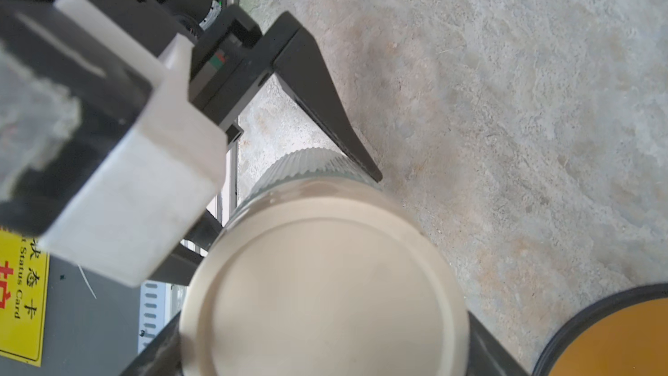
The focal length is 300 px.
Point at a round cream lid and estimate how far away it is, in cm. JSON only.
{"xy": [323, 313], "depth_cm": 8.0}
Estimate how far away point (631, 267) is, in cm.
23.5
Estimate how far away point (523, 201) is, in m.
0.263
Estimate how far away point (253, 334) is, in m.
0.080
